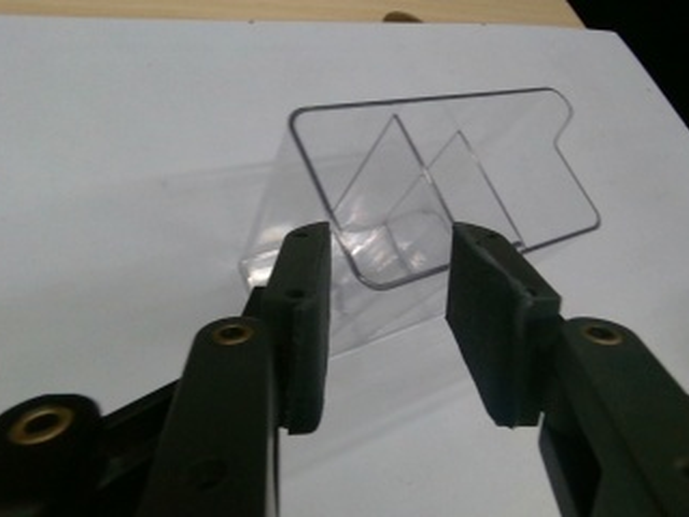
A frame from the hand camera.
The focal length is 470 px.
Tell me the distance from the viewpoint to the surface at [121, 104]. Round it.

The surface at [121, 104] lies at roughly 24 centimeters from the camera.

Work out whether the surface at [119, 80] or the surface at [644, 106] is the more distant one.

Comparing the surface at [119, 80] with the surface at [644, 106], the object at greater depth is the surface at [644, 106].

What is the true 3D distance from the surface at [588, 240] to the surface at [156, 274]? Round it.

The vector from the surface at [588, 240] to the surface at [156, 274] has a length of 27 centimeters.

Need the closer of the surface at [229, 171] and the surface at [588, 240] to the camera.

Between the surface at [588, 240] and the surface at [229, 171], the nearer to the camera turns out to be the surface at [229, 171].

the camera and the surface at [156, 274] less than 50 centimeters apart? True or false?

True

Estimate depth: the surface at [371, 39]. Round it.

The range from the camera to the surface at [371, 39] is 32 centimeters.

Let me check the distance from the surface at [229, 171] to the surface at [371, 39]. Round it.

The estimated distance from the surface at [371, 39] to the surface at [229, 171] is 16 centimeters.

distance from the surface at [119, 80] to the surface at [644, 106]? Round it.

The Euclidean distance from the surface at [119, 80] to the surface at [644, 106] measures 44 centimeters.

